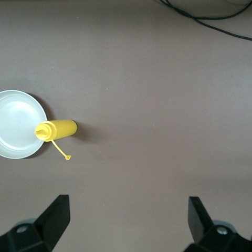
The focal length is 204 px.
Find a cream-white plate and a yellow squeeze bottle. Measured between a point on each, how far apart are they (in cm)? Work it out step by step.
Cream-white plate: at (6, 123), depth ≈ 59.5 cm
Yellow squeeze bottle: at (57, 129), depth ≈ 46.6 cm
Difference across the image ≈ 20.8 cm
Depth difference = 59.5 − 46.6 = 12.9 cm
Distance = √(difference across the image² + depth difference²) = √(20.8² + 12.9²) = 24.5 cm
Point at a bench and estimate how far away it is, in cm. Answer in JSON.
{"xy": [184, 94], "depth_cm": 57.9}
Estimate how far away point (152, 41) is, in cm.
57.1
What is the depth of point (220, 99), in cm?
57.7
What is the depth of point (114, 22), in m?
0.57
